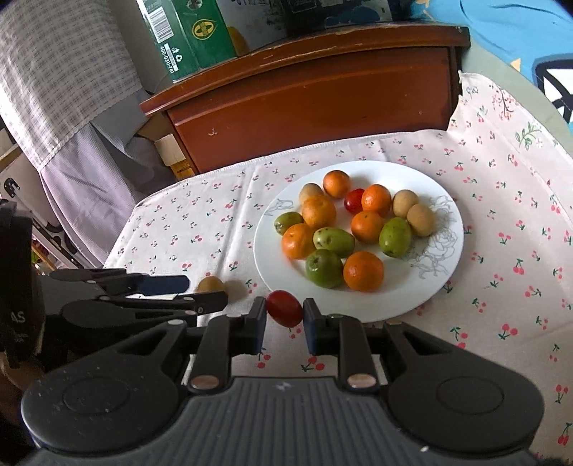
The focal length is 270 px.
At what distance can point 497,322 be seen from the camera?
0.480ft

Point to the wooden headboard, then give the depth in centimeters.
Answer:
(315, 86), 31.3 centimeters

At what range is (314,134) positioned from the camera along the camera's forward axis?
372mm

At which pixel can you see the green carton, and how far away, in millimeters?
[186,32], 253 millimeters

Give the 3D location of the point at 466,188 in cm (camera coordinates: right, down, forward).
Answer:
(20.6, -5.9, 24.6)

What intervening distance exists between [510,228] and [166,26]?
1.563 ft

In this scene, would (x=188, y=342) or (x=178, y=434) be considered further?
(x=188, y=342)

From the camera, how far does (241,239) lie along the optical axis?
0.297 metres

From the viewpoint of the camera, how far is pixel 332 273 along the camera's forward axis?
20.0 cm

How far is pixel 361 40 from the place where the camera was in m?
0.244

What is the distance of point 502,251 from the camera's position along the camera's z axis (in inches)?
7.18

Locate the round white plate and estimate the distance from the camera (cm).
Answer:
[412, 284], 18.8 cm

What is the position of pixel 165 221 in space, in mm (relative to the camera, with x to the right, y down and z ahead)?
(-181, -30, 383)

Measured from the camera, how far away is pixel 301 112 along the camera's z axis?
1.135ft

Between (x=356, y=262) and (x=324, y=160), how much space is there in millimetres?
206

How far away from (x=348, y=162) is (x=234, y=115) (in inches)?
7.18

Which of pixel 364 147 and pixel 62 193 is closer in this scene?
pixel 364 147

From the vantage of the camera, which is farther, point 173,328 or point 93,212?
point 93,212

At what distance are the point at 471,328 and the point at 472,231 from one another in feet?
0.332

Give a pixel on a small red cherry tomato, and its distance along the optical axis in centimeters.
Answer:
[284,308], 13.3 centimeters

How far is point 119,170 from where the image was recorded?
508mm
